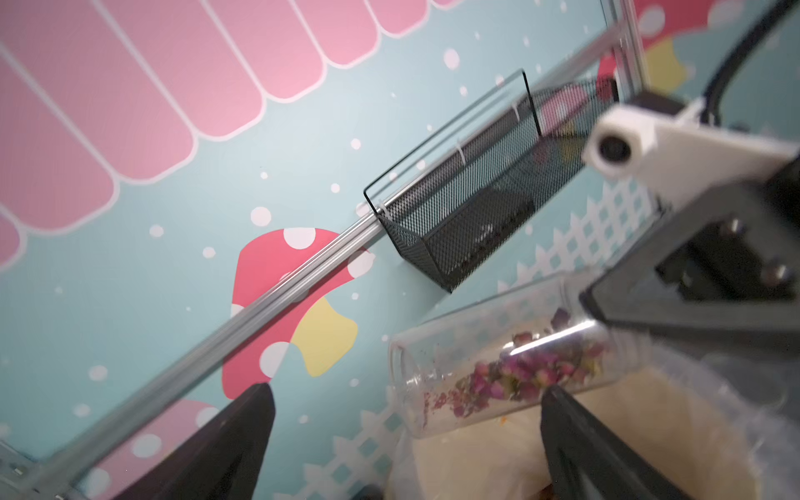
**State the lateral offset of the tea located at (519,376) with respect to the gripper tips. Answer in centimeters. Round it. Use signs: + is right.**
6

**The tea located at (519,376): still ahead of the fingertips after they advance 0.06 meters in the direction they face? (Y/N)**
N

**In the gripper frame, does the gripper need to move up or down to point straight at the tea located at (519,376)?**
down

